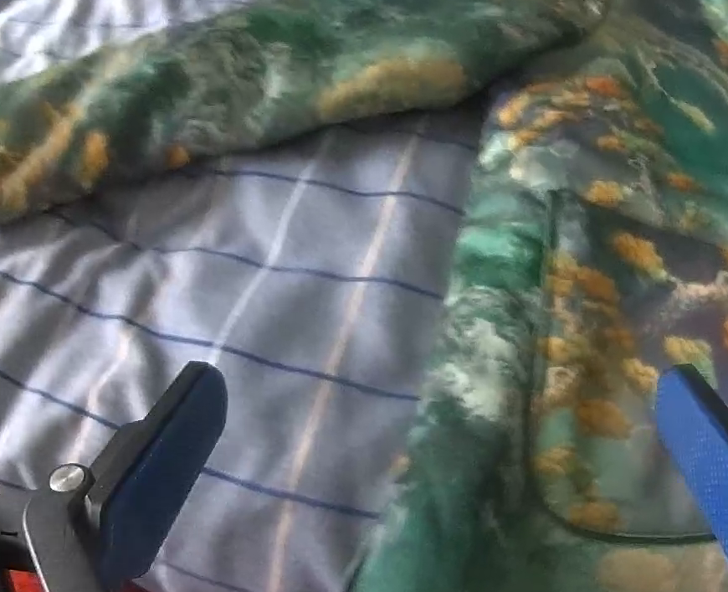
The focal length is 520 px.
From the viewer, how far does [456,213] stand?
258mm

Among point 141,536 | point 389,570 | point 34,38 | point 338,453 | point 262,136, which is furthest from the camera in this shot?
point 34,38

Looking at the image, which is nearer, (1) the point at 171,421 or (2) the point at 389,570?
(1) the point at 171,421

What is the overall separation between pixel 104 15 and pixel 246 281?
338 millimetres

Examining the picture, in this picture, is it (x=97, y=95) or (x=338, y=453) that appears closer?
(x=338, y=453)

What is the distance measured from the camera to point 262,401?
0.20 metres

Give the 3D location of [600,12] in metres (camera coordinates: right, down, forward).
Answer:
(0.170, -0.205, 0.311)

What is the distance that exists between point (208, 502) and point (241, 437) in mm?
30

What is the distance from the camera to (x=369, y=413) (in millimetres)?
202

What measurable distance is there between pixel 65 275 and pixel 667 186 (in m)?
0.32

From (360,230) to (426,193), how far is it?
4.1 cm

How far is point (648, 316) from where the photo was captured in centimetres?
18.8

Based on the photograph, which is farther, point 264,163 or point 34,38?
point 34,38

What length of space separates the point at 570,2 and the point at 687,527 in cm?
34.2

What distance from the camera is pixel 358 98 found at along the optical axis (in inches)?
10.58

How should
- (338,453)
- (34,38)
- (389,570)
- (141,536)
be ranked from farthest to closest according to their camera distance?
(34,38)
(338,453)
(389,570)
(141,536)

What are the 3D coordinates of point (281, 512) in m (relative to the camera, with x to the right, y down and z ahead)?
(-0.032, 0.081, 0.183)

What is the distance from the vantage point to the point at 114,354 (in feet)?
0.73

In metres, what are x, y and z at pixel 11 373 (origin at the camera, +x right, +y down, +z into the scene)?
(-0.179, 0.045, 0.218)

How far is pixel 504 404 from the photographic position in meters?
0.17

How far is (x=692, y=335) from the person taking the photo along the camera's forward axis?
0.18m

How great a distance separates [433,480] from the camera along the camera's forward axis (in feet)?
0.50

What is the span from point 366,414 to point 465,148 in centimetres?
16.3
